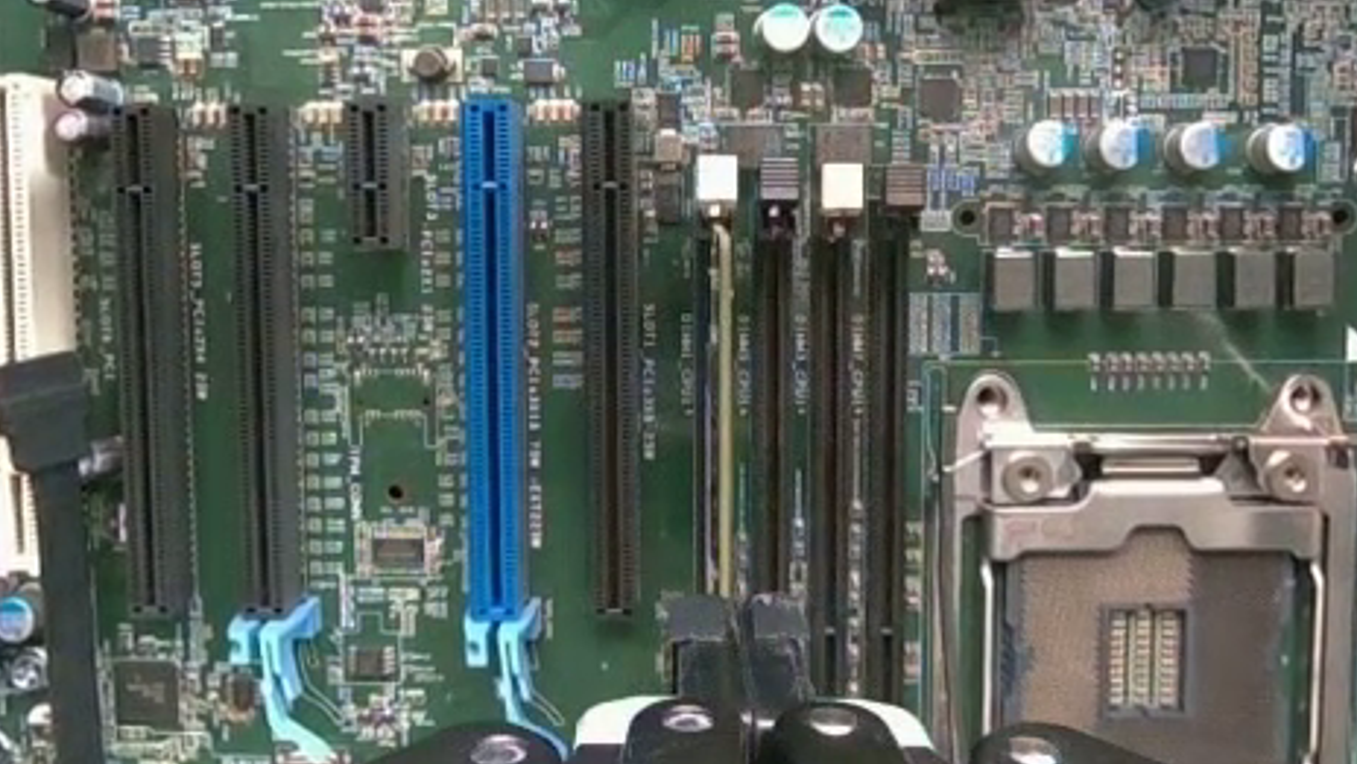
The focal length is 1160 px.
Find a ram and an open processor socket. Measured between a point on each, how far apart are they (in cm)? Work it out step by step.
Ram: at (720, 405), depth ≈ 20.6 cm
Open processor socket: at (1142, 622), depth ≈ 20.8 cm
Offset across the image ≈ 8.6 cm
Depth offset = 20.8 - 20.6 = 0.2 cm
Straight-line distance = √(offset across the image² + depth offset²) = √(8.6² + 0.2²) = 8.6 cm
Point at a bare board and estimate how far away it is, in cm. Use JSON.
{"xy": [410, 431], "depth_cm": 21.0}
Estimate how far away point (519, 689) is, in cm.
20.1
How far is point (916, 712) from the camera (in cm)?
21.0
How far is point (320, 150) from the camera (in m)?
0.21
